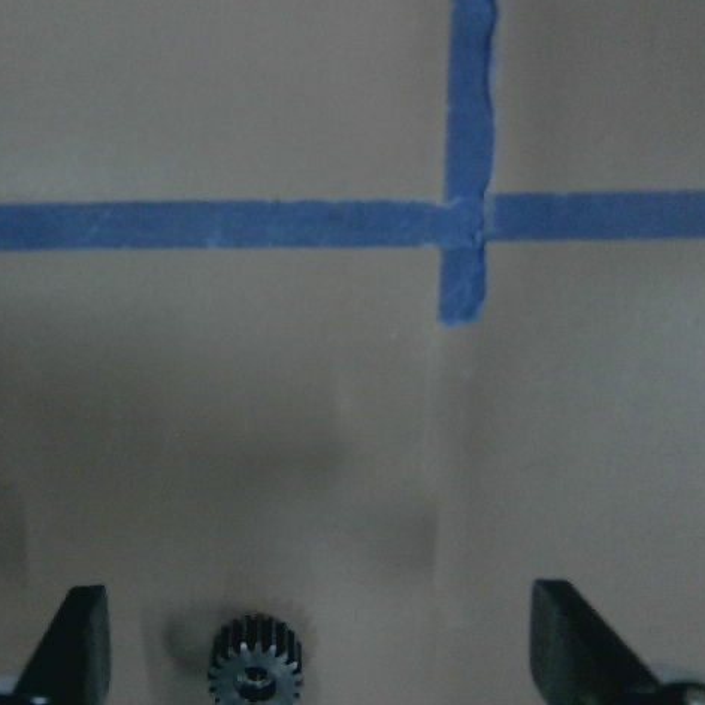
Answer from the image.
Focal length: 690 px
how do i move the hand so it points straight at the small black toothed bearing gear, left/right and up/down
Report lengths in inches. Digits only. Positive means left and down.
0.5, 0.7
